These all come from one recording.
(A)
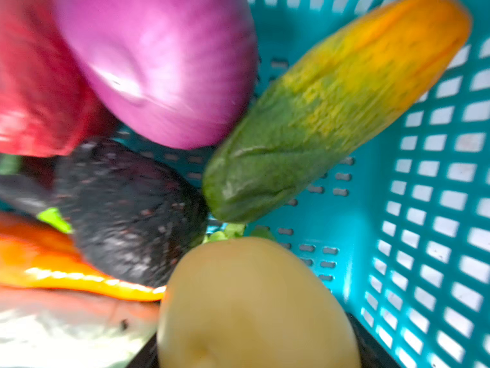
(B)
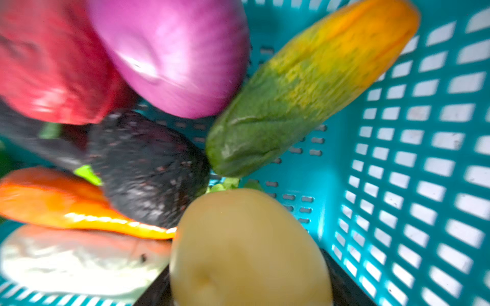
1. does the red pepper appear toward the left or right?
left
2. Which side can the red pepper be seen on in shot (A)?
left
